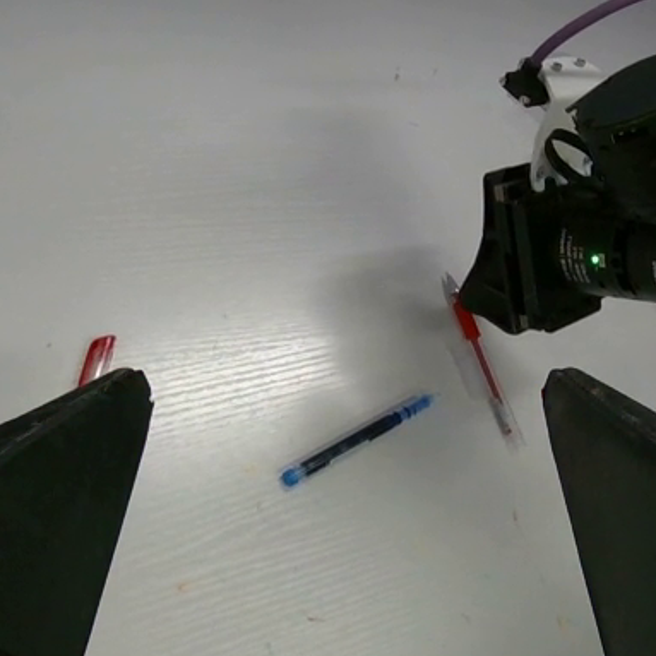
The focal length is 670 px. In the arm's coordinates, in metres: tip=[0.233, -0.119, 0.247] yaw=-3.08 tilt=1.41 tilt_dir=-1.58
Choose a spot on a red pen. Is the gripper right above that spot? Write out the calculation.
Red pen: pixel (500, 410)
Going straight down, the gripper lands at: (177, 551)
Error right in the picture ≈ 0.208 m
Error up in the picture ≈ 0.105 m
Picture right, in the arm's axes = (cos(yaw), sin(yaw)) = (cos(-3.08), sin(-3.08)) = (-0.998, -0.062)
Picture up, in the arm's axes = (-sin(yaw), cos(yaw)) = (0.062, -0.998)
Move = error right * picture right + error up * picture up = 0.208 * (-0.998, -0.062) + 0.105 * (0.062, -0.998) = (-0.201, -0.118) m
Target = tip + move = (0.233, -0.119) + (-0.201, -0.118) = (0.032, -0.237) m
Distance to move = sqrt((-0.201)^2 + (-0.118)^2) = 0.233 m
Lined up (within 0.02 m)? 0.233 >= 0.02, so no
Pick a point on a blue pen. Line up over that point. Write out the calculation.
Blue pen: pixel (295, 473)
Going straight down, the gripper lands at: (177, 551)
Error right in the picture ≈ 0.060 m
Error up in the picture ≈ 0.045 m
Picture right, in the arm's axes = (cos(yaw), sin(yaw)) = (cos(-3.08), sin(-3.08)) = (-0.998, -0.062)
Picture up, in the arm's axes = (-sin(yaw), cos(yaw)) = (0.062, -0.998)
Move = error right * picture right + error up * picture up = 0.060 * (-0.998, -0.062) + 0.045 * (0.062, -0.998) = (-0.057, -0.049) m
Target = tip + move = (0.233, -0.119) + (-0.057, -0.049) = (0.176, -0.168) m
Distance to move = sqrt((-0.057)^2 + (-0.049)^2) = 0.075 m
Already lined up (within 0.02 m)? 0.075 >= 0.02, so no
